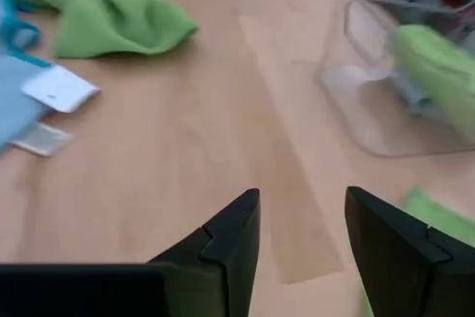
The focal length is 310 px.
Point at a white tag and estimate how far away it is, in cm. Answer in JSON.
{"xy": [56, 87], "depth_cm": 24.0}
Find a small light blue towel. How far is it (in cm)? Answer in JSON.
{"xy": [3, 111], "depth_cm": 21.9}
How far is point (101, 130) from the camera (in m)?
0.240
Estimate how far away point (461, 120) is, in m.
0.296
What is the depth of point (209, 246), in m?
0.064
